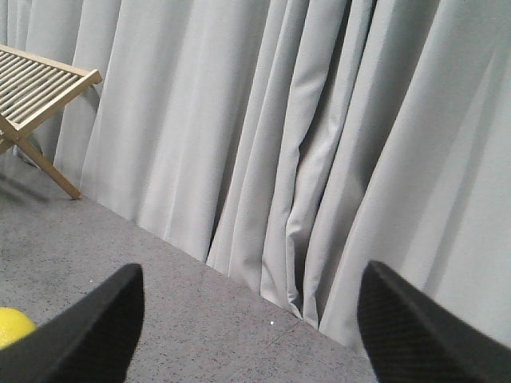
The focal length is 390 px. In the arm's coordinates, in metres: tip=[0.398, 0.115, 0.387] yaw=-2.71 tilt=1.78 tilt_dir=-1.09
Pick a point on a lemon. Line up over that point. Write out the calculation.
Lemon: pixel (17, 326)
Going straight down, the gripper lands: below the picture
Offset right in the picture ≈ -0.171 m
Offset up in the picture ≈ 0.196 m
Picture right, in the arm's axes = (cos(yaw), sin(yaw)) = (cos(-2.71), sin(-2.71)) = (-0.908, -0.418)
Picture up, in the arm's axes = (-sin(yaw), cos(yaw)) = (0.418, -0.908)
Move = offset right * picture right + offset up * picture up = -0.171 * (-0.908, -0.418) + 0.196 * (0.418, -0.908) = (0.237, -0.106) m
Target = tip + move = (0.398, 0.115) + (0.237, -0.106) = (0.635, 0.009) m
Length of the move = sqrt(0.237^2 + (-0.106)^2) = 0.260 m
Lined up already (within 0.02 m)? 0.260 >= 0.02, so no
